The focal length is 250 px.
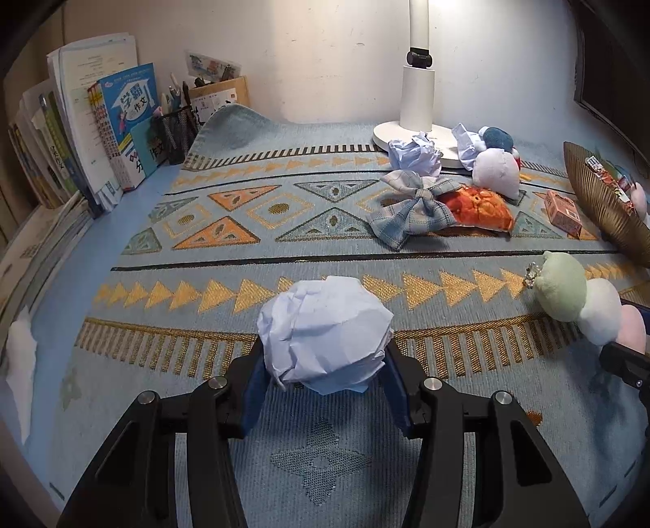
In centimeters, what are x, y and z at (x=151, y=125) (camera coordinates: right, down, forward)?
(-30.9, -26.4, 31.4)

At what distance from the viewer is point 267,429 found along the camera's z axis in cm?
10.0

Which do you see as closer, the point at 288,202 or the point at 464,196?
the point at 464,196

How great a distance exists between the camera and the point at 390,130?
30.4cm

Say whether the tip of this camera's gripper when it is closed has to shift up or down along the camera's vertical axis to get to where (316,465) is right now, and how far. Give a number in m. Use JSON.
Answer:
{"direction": "down", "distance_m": 0.052}

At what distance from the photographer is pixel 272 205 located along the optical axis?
0.221 m

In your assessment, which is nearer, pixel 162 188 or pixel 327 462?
pixel 327 462

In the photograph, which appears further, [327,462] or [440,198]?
[440,198]

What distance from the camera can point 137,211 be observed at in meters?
0.260

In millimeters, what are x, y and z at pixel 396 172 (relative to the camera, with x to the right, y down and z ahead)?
(64, -86, 199)

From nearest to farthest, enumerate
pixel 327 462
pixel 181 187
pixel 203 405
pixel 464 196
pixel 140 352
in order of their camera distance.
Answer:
pixel 203 405
pixel 327 462
pixel 140 352
pixel 464 196
pixel 181 187

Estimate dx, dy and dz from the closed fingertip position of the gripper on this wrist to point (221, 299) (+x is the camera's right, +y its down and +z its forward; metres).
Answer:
(-0.066, -0.016, 0.023)

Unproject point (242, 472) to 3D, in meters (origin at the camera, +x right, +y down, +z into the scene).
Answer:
(-0.037, 0.094, 0.085)

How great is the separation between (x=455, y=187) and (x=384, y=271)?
0.090m

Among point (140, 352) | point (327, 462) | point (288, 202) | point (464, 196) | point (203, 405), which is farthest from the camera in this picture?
point (288, 202)

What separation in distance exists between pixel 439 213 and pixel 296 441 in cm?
16.2

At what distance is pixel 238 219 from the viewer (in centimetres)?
21.3

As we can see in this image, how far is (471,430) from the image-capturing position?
0.198ft

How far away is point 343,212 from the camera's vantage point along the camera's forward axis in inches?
8.08

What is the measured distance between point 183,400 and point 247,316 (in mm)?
78

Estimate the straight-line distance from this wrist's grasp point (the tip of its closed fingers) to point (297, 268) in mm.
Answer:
54

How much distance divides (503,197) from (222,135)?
38.0cm

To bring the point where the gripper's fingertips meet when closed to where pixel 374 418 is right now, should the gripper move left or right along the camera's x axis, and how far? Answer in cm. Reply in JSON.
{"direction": "right", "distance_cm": 2.5}

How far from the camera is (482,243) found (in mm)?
170

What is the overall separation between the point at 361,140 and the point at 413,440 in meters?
0.350

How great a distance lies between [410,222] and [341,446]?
0.468 feet

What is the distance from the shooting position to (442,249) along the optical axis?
16.8 centimetres
